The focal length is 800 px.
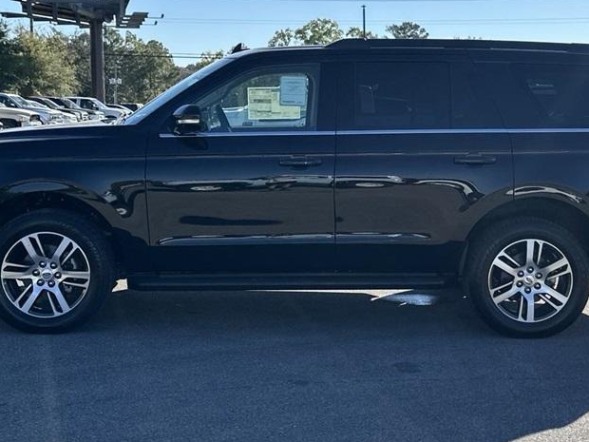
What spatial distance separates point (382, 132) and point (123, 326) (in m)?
2.29

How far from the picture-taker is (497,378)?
475 cm

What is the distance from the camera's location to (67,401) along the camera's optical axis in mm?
4385

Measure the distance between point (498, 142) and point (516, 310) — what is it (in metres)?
1.16

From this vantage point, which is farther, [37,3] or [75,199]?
[37,3]

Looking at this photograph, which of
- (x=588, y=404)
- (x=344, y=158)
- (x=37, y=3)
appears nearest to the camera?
(x=588, y=404)

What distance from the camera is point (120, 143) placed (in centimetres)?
536

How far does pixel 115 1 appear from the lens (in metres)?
43.4

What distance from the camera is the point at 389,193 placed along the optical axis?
5337 millimetres

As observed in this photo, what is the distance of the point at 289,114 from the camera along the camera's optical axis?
5.46 metres

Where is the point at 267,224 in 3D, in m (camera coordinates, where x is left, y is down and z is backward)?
(0.18, 0.02, -5.36)

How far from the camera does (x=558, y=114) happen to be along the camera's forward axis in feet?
18.1

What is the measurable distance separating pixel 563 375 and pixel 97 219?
3165 mm

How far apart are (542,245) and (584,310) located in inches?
46.3

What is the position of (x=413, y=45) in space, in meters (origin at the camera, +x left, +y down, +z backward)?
(-0.84, -1.24, -5.57)

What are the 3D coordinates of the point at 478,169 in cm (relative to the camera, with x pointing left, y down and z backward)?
(-123, -34, -535)

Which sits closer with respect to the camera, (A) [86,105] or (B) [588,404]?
(B) [588,404]

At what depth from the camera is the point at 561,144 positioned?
540cm

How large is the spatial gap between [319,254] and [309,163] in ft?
2.04

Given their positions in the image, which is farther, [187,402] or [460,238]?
[460,238]

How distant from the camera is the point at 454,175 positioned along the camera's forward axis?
5.33 meters

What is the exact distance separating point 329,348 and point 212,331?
894mm

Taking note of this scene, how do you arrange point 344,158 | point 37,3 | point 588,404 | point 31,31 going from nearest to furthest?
point 588,404 → point 344,158 → point 37,3 → point 31,31
